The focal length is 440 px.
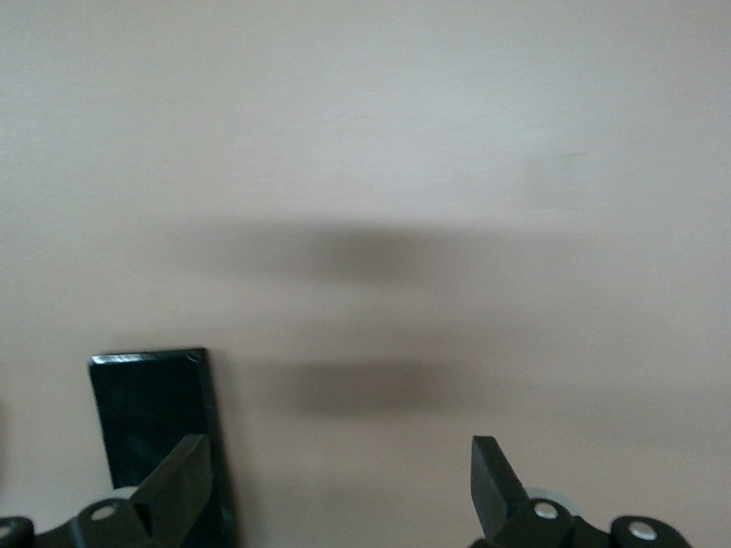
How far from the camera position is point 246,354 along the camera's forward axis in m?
0.268

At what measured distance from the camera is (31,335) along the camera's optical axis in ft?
0.906

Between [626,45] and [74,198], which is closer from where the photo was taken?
[626,45]

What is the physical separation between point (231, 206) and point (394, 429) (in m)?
0.165

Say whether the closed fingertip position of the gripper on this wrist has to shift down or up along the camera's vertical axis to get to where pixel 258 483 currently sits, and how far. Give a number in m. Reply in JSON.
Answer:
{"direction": "down", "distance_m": 0.071}

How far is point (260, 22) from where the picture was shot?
22.8cm

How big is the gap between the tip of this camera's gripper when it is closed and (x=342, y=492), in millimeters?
141

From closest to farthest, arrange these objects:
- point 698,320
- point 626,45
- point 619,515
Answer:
1. point 626,45
2. point 698,320
3. point 619,515

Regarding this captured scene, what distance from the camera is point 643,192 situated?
9.13 inches

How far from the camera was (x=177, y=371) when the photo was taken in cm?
26.6

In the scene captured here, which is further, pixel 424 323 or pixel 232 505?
pixel 232 505

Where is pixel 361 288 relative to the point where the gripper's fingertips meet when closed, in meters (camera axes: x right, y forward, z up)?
(0.006, 0.090, 0.057)

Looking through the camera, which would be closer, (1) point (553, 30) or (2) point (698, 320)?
(1) point (553, 30)

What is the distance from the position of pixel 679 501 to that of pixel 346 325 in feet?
0.753

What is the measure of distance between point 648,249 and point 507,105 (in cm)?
10.9

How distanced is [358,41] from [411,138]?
0.056 meters

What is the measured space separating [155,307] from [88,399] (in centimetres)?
8.1

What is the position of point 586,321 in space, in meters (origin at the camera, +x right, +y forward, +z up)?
(0.123, 0.249, -0.024)

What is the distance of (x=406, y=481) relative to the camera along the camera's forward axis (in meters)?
0.278

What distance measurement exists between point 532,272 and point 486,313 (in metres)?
0.034

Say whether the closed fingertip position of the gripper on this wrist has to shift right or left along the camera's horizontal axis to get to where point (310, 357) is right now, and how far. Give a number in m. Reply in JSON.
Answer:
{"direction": "left", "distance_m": 0.025}

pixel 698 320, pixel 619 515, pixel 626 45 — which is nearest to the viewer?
pixel 626 45

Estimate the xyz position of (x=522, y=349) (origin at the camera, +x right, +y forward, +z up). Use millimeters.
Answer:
(89, 255, -41)

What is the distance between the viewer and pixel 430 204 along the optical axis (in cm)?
24.2

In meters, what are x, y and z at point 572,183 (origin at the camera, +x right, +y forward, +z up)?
(0.108, 0.234, 0.051)

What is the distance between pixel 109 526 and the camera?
0.099 metres

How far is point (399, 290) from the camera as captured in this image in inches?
9.95
